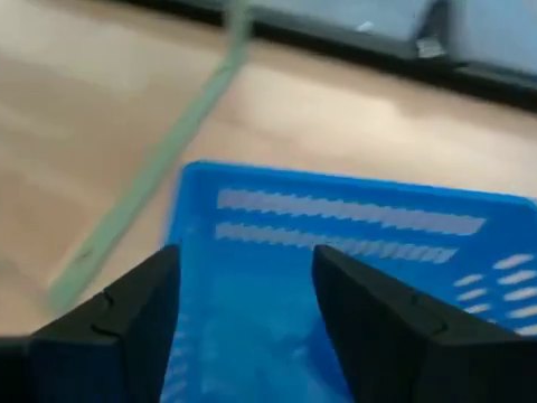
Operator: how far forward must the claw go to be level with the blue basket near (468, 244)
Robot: About 5.7 cm along the axis.
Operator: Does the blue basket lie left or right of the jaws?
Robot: Right, judging by the image.
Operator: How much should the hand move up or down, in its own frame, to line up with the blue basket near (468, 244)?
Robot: Shift 2.4 cm down.
